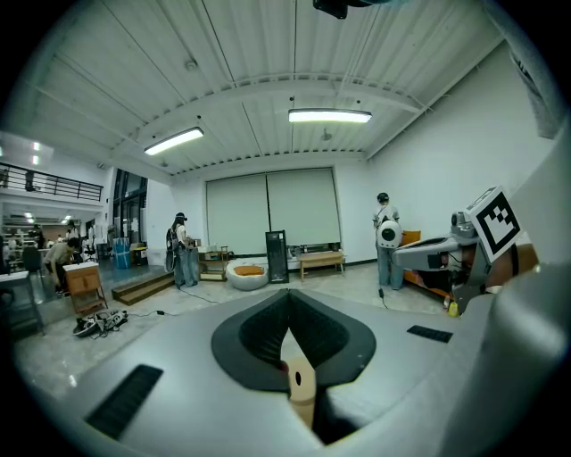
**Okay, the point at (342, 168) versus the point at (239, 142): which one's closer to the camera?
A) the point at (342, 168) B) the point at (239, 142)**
B

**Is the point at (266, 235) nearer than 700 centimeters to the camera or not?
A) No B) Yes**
B

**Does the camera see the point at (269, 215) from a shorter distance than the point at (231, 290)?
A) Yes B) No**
B

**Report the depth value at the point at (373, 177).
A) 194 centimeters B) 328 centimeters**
B

